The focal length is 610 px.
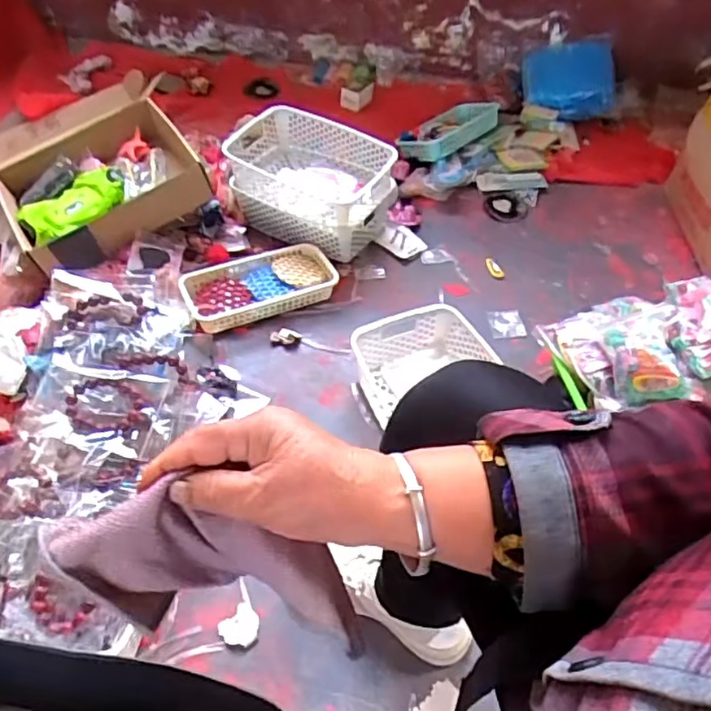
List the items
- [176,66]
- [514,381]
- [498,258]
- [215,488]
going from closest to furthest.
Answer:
1. [215,488]
2. [514,381]
3. [498,258]
4. [176,66]

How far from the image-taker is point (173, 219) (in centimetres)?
113.3

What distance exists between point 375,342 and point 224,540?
0.668 meters

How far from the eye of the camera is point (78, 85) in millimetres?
1632

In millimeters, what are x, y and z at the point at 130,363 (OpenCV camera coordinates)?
(-290, 10, 786)

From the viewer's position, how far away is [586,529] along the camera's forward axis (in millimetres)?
305

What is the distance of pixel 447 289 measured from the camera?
3.800 ft

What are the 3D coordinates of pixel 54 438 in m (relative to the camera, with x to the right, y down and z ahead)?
(-0.362, 0.099, 0.732)

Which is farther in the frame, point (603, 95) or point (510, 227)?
point (603, 95)

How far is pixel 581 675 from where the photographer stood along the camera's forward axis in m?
0.241

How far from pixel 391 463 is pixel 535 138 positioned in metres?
1.398

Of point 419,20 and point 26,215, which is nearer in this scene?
point 26,215

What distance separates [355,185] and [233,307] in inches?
13.66

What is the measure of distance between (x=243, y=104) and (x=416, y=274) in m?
0.756

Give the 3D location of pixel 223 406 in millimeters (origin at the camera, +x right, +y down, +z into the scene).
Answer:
(-208, 80, 958)

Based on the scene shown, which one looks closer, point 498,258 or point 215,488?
point 215,488

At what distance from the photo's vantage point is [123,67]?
1725 mm

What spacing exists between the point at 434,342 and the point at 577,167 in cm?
73.8

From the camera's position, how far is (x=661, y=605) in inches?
9.48

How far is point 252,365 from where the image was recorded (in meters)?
1.020

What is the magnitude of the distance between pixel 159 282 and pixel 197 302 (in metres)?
0.072

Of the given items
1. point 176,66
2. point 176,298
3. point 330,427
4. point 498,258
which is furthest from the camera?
point 176,66

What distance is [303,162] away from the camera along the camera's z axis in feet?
4.240
